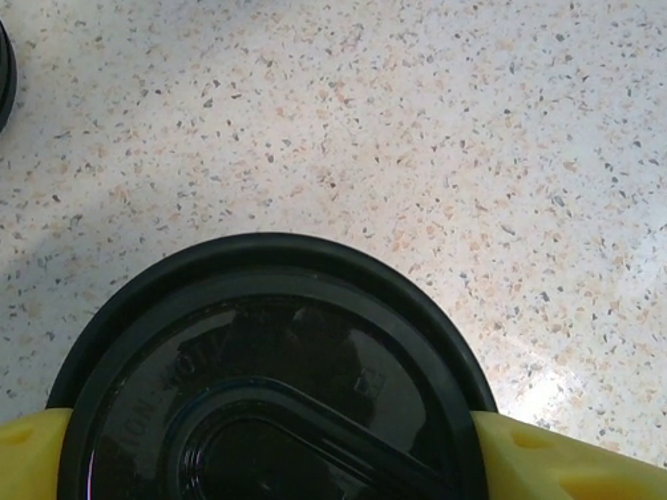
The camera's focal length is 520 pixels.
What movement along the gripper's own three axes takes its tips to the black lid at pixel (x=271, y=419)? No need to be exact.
right by 0 mm, up by 8 mm, back by 2 mm

